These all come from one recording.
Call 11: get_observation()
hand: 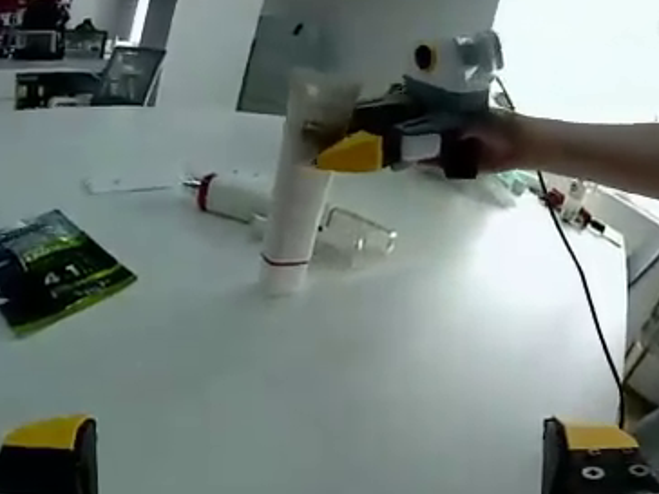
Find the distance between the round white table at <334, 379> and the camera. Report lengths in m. The camera is separated from the round white table at <334, 379> by 0.255 m.
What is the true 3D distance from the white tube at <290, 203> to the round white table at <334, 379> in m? The segment joining the white tube at <290, 203> and the round white table at <334, 379> has a length of 0.134 m.
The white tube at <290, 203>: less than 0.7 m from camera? yes
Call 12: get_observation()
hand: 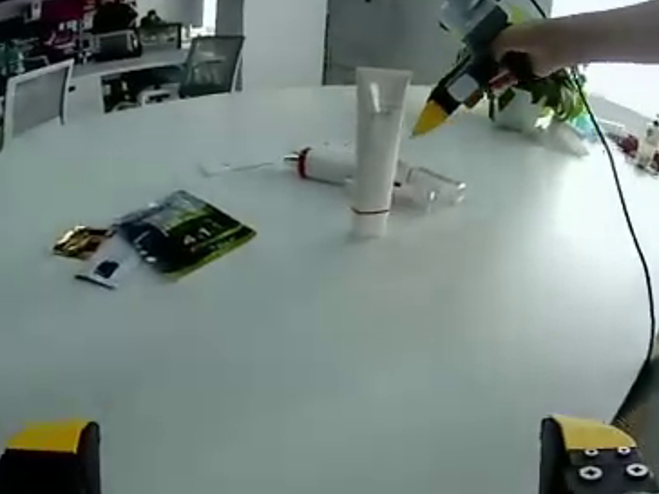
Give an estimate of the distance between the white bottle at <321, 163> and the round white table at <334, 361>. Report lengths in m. The round white table at <334, 361> lies at a distance from the white bottle at <321, 163> of about 0.323 m.
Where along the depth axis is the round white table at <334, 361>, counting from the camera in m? The camera is separated from the round white table at <334, 361> by 0.280 m.
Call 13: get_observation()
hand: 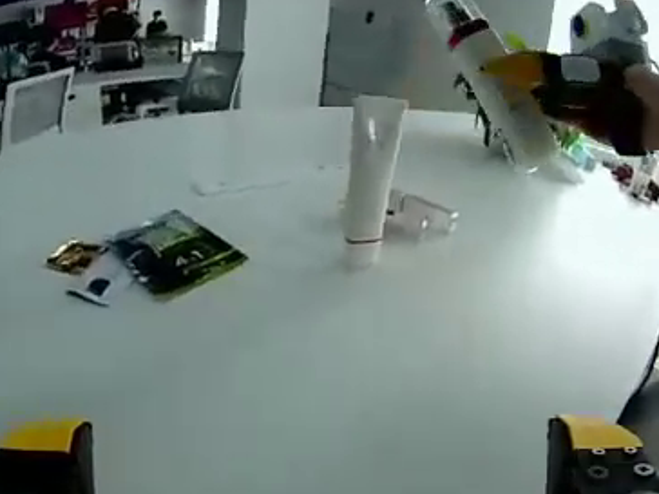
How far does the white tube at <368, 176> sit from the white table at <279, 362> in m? distance from the white table at <279, 362> to the white tube at <368, 176> is roughly 0.199 m
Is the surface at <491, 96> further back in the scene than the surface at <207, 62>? no
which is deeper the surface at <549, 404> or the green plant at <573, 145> Of the two, the surface at <549, 404> and the green plant at <573, 145>, the farther is the green plant at <573, 145>.
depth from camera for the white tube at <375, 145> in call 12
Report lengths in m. The z-distance from the camera to the white tube at <375, 145> in call 12 is 0.368 m.
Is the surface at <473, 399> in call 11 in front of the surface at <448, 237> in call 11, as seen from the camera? yes
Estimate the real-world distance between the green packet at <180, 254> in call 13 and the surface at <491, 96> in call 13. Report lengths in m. The surface at <491, 96> in call 13 lies at a distance from the green packet at <180, 254> in call 13 of about 0.350 m.
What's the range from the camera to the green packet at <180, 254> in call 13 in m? From the lens, the green packet at <180, 254> in call 13 is about 0.407 m away.
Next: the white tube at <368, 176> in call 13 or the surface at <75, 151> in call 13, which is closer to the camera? For the white tube at <368, 176> in call 13 versus the surface at <75, 151> in call 13, closer to the camera is the white tube at <368, 176> in call 13.
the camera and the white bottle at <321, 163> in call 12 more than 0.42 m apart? yes
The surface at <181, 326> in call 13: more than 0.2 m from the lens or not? yes
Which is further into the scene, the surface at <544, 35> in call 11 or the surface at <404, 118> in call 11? Of the two, the surface at <544, 35> in call 11 and the surface at <404, 118> in call 11, the farther is the surface at <544, 35> in call 11.
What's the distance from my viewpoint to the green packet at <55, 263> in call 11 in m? The depth of the green packet at <55, 263> in call 11 is 0.263 m.
